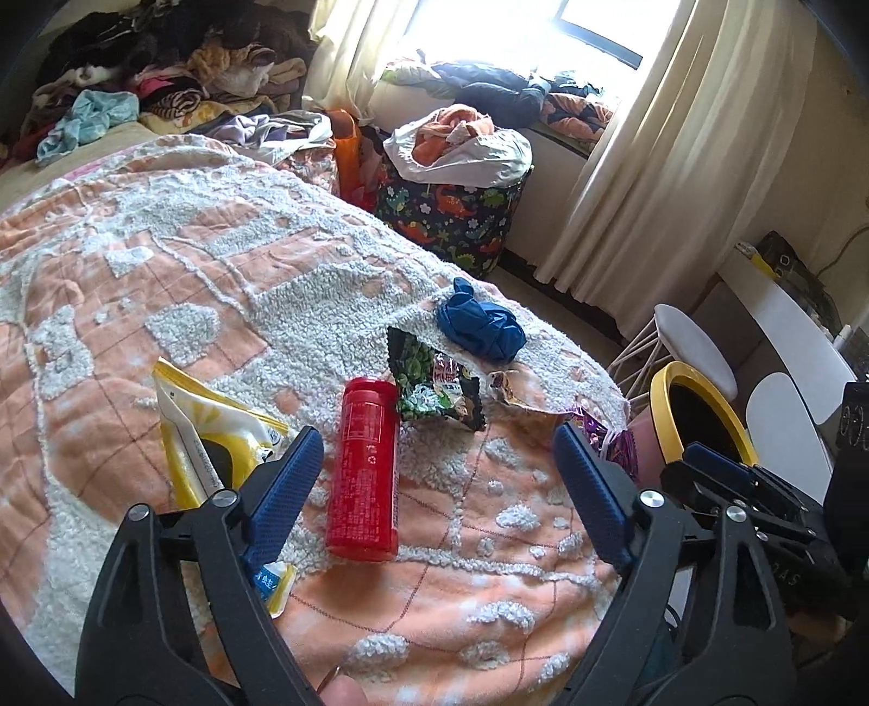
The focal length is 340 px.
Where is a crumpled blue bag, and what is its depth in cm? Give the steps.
Position in the image: (478, 326)
Endpoints: (444, 301), (518, 352)
Size in the image = sqrt((518 - 444)^2 + (352 - 301)^2) = 90 px
Actual size ≈ 7.1 cm
Distance = focal length * actual size / size in the image = 340 * 7.1 / 90 = 26.8 cm
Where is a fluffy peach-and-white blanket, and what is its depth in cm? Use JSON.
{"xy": [163, 261], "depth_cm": 20.0}
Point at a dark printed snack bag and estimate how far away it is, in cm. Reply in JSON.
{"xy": [435, 386], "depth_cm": 19.4}
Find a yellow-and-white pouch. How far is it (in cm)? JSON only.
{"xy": [212, 435], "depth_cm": 11.7}
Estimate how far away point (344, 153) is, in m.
1.211
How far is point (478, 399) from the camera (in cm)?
21.7
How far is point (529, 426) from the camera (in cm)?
21.1
